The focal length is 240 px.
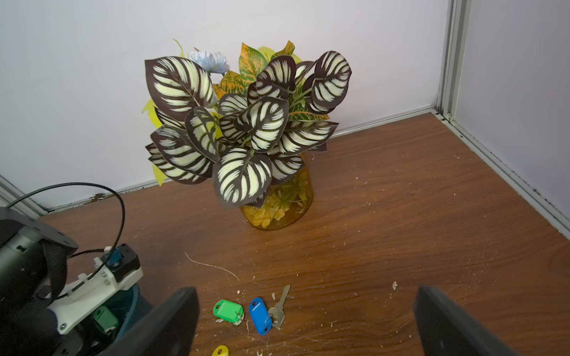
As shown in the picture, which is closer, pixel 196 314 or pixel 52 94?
pixel 196 314

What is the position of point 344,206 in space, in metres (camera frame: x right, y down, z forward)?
(0.111, 0.048, 0.431)

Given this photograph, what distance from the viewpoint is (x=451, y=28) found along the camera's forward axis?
1.534ft

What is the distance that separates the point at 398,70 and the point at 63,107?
0.78m

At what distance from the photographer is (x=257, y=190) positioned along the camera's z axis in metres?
0.22

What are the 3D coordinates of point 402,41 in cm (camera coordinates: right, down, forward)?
(25.8, -27.9, 49.2)

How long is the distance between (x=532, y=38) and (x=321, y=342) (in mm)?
507

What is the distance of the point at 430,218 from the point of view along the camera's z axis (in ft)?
1.19

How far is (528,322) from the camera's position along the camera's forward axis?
0.24 metres

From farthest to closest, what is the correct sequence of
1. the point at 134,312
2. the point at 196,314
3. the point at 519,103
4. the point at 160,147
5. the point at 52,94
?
the point at 52,94 > the point at 519,103 > the point at 134,312 > the point at 160,147 > the point at 196,314

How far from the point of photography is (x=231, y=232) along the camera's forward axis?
0.47 m

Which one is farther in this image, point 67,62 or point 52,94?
point 52,94

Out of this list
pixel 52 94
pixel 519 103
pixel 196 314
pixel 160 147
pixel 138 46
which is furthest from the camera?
pixel 52 94

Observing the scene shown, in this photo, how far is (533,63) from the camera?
33.7 centimetres

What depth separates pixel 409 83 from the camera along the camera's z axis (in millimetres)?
545

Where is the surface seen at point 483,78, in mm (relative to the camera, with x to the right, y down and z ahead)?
(395, -186, 442)

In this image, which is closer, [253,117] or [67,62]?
[253,117]

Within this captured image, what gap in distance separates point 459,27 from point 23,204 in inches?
47.47

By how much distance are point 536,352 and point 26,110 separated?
0.97 m

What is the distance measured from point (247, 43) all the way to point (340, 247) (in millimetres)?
420

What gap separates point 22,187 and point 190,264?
64.0 cm

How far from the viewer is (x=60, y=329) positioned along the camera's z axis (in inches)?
10.86

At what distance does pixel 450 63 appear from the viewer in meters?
0.50
